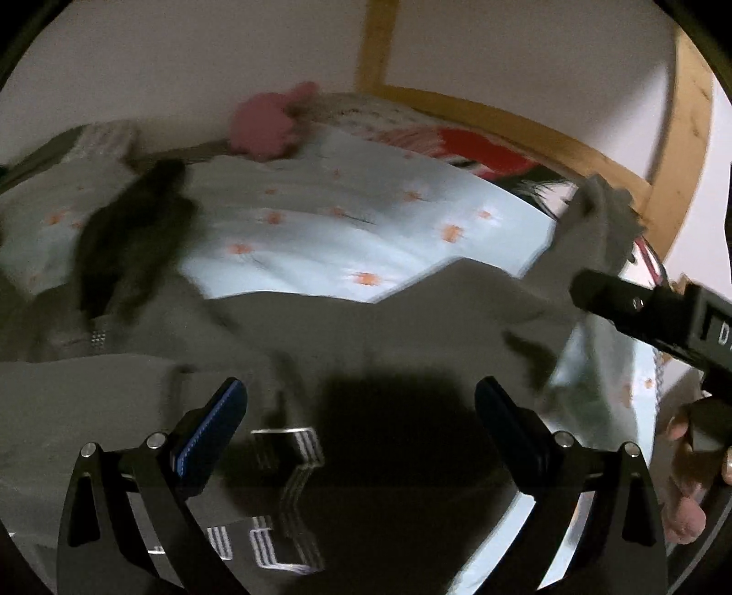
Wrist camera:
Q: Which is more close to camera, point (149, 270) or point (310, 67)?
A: point (149, 270)
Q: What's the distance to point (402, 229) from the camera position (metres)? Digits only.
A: 0.371
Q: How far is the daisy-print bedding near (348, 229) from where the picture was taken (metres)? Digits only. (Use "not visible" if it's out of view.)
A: 0.370
